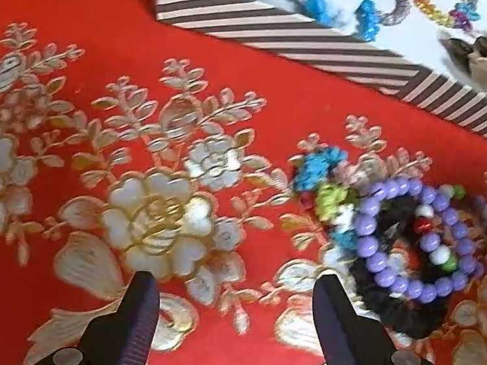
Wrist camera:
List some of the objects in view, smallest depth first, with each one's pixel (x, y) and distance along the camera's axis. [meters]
black scrunchie: [418, 321], 0.170 m
purple beaded bracelet: [461, 263], 0.172 m

